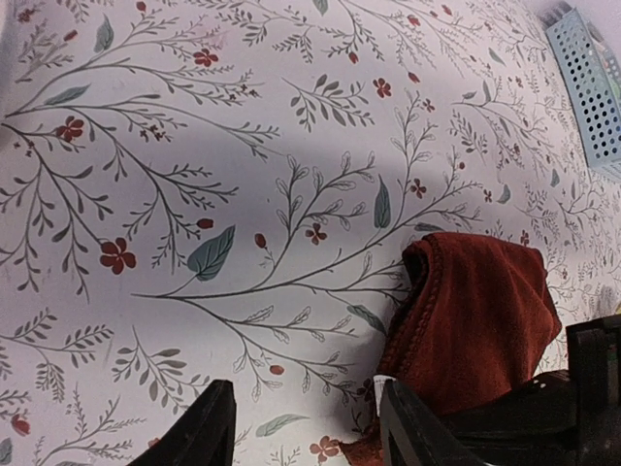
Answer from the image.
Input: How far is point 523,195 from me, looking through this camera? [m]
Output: about 0.281 meters
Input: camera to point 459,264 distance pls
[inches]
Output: about 7.4 inches
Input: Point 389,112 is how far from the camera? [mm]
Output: about 225 millimeters
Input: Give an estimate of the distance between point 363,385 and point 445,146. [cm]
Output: about 18.8 centimeters
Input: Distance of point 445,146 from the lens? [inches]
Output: about 9.5 inches
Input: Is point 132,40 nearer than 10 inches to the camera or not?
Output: yes
